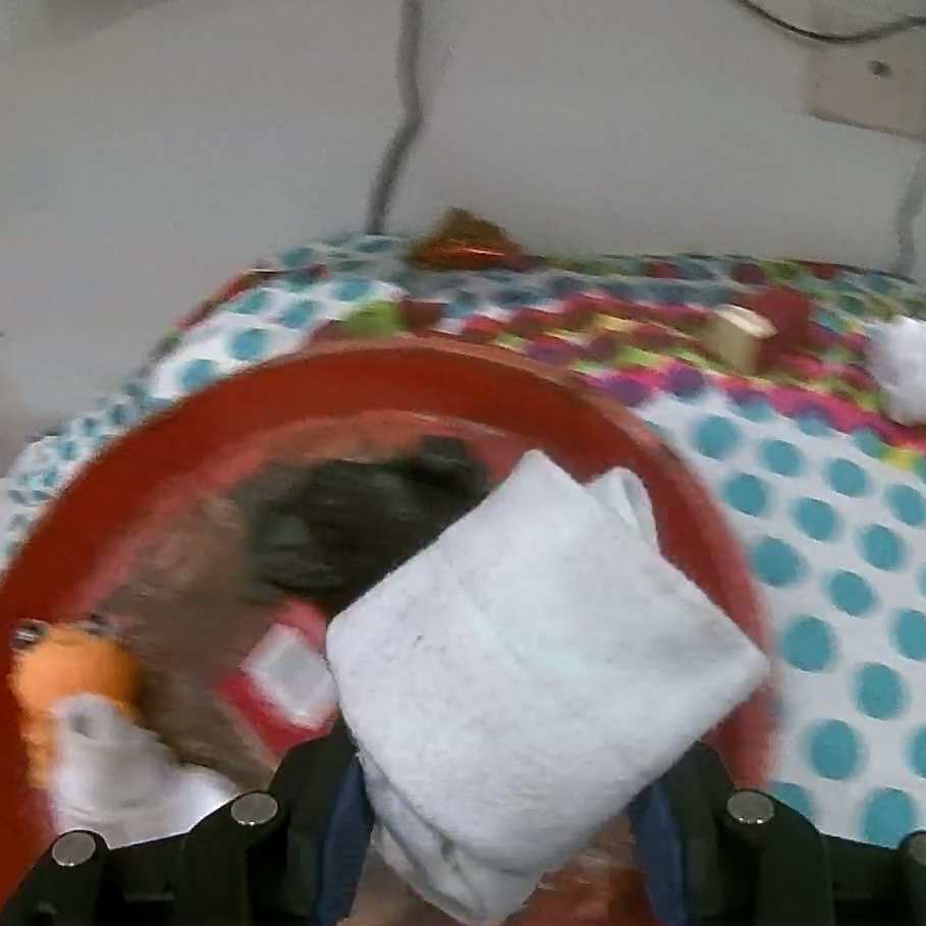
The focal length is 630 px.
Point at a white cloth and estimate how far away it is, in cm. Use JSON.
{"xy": [536, 667], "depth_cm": 8.4}
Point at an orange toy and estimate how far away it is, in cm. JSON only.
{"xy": [72, 658], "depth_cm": 19.7}
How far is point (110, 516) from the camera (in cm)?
28.3
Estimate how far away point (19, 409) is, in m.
0.582
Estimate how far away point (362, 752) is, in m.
0.090
